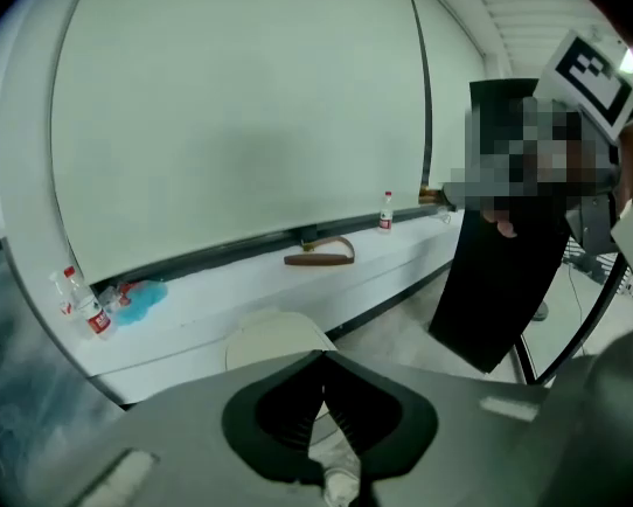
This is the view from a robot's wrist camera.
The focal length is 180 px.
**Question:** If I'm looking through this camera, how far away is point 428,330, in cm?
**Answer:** Roughly 74.0 centimetres.

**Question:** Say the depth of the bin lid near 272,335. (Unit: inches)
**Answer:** 13.2 inches from the camera.

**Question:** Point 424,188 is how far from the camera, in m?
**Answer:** 1.054 metres, roughly.

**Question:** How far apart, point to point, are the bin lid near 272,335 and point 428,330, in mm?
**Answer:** Best guess: 794 millimetres.

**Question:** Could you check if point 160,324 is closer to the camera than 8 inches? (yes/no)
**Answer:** no

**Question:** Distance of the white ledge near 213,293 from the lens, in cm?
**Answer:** Close to 50.0 centimetres.

